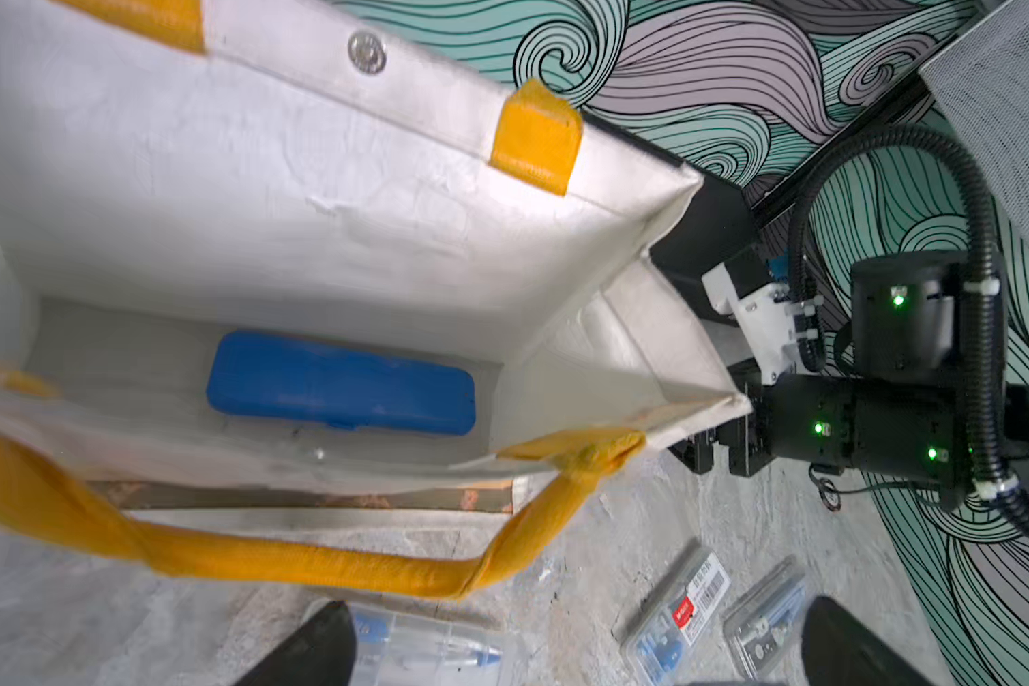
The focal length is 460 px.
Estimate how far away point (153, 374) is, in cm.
25.2
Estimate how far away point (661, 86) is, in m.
0.57
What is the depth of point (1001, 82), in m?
0.53
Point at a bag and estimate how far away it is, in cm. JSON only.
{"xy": [208, 160], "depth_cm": 17.2}
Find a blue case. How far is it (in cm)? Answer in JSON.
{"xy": [276, 376], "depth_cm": 27.4}
